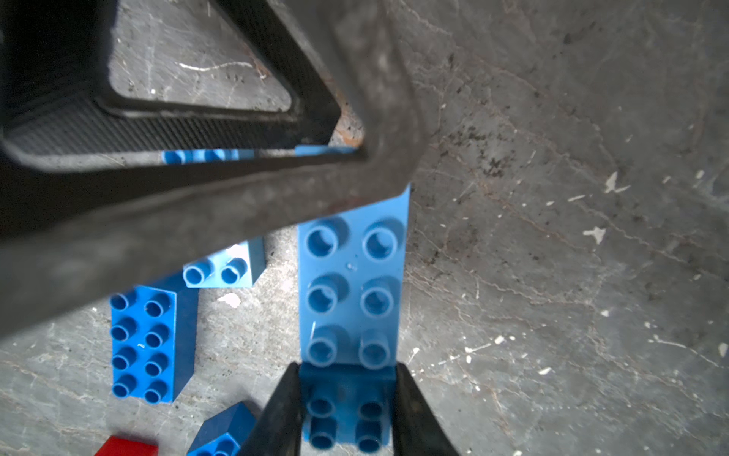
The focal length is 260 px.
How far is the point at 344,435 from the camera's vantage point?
0.086 metres

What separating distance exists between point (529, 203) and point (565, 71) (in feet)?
0.186

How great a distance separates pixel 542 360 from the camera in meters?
0.153

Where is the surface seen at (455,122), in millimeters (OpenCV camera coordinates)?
(49, -47, 120)

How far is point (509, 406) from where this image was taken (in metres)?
0.161

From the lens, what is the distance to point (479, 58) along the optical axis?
0.114 metres

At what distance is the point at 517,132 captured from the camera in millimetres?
121

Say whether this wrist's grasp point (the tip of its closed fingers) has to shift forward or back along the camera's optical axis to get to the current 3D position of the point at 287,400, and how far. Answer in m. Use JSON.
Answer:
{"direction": "back", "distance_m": 0.021}

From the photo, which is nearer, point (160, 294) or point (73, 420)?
point (160, 294)

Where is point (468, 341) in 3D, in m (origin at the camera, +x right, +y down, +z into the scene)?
(0.068, 0.061, 0.149)

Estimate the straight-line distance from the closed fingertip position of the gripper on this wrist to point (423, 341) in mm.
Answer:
69

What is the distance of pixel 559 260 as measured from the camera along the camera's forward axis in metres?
0.137

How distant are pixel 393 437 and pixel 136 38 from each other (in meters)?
0.181

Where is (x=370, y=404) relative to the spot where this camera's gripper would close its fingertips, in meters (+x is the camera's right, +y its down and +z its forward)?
(0.005, 0.003, -0.011)

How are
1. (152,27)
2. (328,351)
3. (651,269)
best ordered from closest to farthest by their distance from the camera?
1. (328,351)
2. (152,27)
3. (651,269)

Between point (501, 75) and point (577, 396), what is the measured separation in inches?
7.25

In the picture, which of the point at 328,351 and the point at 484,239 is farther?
the point at 484,239

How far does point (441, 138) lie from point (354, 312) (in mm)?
89

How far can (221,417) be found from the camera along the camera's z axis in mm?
157

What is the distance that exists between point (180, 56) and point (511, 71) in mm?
149

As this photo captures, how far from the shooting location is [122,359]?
129 millimetres

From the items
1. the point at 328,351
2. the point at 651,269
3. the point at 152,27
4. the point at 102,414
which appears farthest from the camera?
the point at 102,414

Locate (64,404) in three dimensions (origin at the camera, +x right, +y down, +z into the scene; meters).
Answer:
(-0.182, 0.104, 0.161)

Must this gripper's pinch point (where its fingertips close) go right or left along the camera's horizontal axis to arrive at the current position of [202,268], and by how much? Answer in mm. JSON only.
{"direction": "left", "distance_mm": 67}

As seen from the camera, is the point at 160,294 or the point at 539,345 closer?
the point at 160,294

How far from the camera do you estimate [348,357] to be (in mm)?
81
